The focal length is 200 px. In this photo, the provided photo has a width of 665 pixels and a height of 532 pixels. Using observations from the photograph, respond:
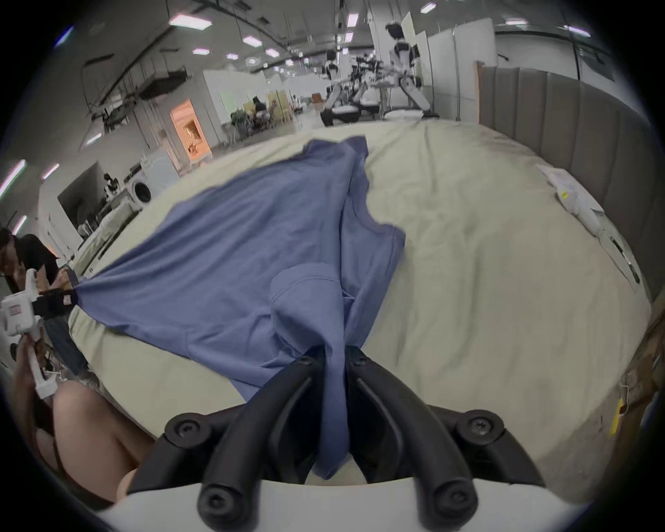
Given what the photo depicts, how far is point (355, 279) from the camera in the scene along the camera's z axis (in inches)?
6.73

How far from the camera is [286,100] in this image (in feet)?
18.118

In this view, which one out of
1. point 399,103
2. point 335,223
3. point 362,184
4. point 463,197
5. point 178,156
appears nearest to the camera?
point 335,223

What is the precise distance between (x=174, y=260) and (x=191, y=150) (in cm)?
871.9

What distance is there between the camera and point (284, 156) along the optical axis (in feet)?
1.755

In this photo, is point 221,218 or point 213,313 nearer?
point 213,313

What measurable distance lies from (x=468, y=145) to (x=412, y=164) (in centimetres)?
27.6

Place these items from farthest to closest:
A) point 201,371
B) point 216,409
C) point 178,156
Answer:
point 178,156 > point 201,371 > point 216,409

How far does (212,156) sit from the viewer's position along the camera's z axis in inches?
192.43

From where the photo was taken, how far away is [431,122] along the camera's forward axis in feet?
2.254

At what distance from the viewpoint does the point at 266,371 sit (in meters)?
0.119

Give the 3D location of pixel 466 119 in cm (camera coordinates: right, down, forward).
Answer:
(203.7, -222.8, 196.3)

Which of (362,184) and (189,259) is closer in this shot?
(189,259)

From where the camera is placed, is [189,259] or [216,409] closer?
[216,409]

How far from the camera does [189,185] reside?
2.217ft

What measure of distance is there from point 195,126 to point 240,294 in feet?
28.865

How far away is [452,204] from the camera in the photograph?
236 mm

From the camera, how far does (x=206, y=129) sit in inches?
201.29

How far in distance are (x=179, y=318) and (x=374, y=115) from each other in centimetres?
498.6

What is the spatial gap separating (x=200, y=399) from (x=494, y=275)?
0.300m

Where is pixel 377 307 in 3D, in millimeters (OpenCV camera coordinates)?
(37, 34, 158)

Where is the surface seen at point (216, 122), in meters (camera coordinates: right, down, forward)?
(-4.122, -5.116, 4.972)

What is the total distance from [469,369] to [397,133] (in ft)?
2.257
